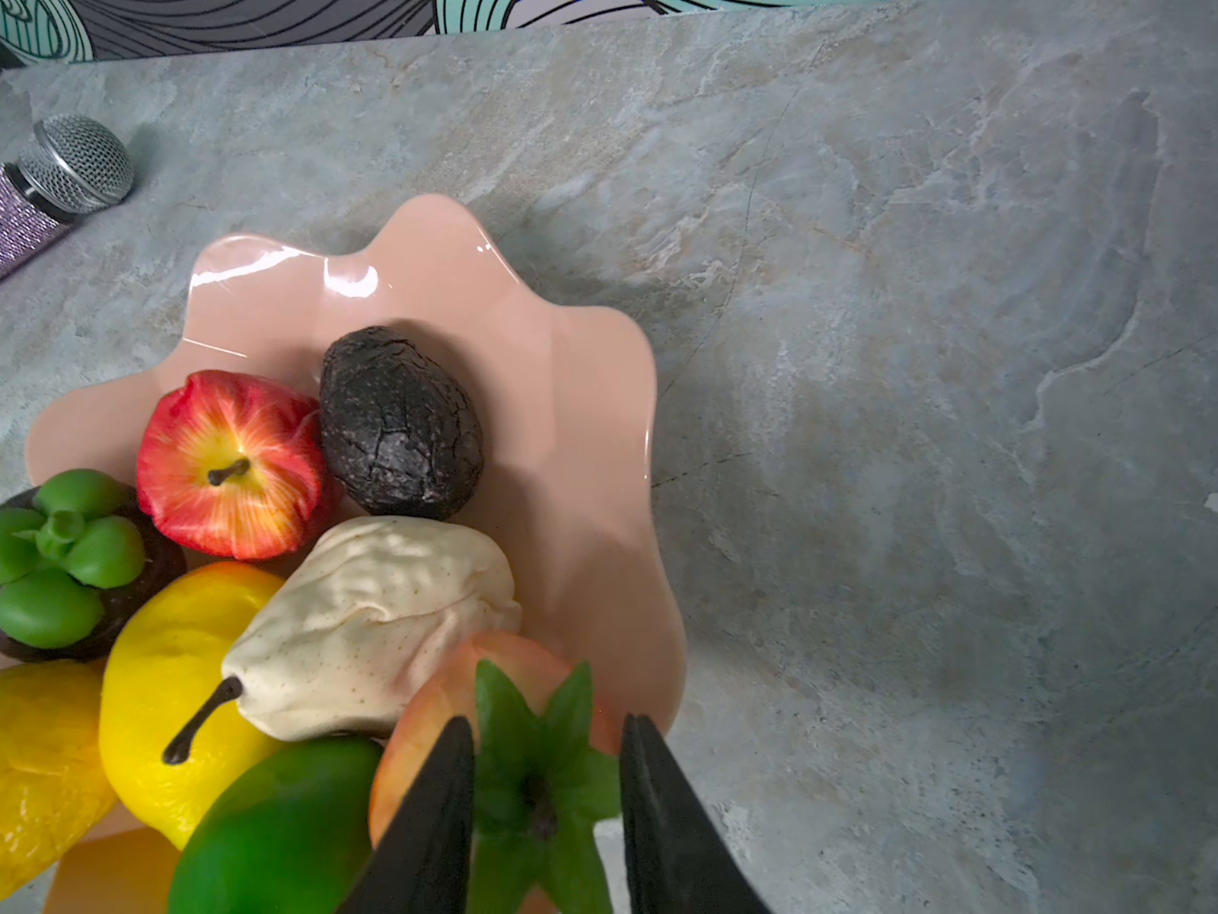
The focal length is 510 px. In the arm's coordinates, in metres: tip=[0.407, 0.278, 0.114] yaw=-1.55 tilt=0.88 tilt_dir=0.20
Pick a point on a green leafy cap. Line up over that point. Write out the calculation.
Green leafy cap: pixel (54, 545)
Where the gripper would land: (546, 738)
Error right in the picture ≈ -0.154 m
Error up in the picture ≈ 0.045 m
Picture right, in the arm's axes = (cos(yaw), sin(yaw)) = (cos(-1.55), sin(-1.55)) = (0.021, -1.000)
Picture up, in the arm's axes = (-sin(yaw), cos(yaw)) = (1.000, 0.021)
Move = error right × picture right + error up × picture up = -0.154 × (0.021, -1.000) + 0.045 × (1.000, 0.021) = (0.042, 0.155) m
Goal = tip + move = (0.407, 0.278) + (0.042, 0.155) = (0.449, 0.433) m
Length of the move = √(0.042² + 0.155²) = 0.161 m
Lined up before the move (within 0.02 m)? 0.161 ≥ 0.02, so no
